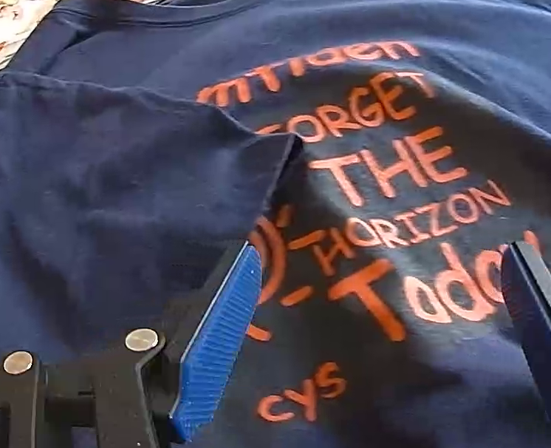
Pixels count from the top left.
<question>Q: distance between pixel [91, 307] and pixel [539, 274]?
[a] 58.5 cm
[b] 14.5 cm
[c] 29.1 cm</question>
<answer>b</answer>
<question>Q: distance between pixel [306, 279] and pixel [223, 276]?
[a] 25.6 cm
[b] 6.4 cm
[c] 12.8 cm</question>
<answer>b</answer>
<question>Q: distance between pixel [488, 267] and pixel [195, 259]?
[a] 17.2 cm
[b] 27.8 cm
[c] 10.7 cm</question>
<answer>c</answer>
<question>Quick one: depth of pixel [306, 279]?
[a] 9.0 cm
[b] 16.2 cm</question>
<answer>b</answer>
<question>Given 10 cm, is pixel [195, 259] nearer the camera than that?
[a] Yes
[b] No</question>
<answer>b</answer>
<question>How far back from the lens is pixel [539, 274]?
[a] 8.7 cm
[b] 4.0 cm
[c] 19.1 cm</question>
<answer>a</answer>
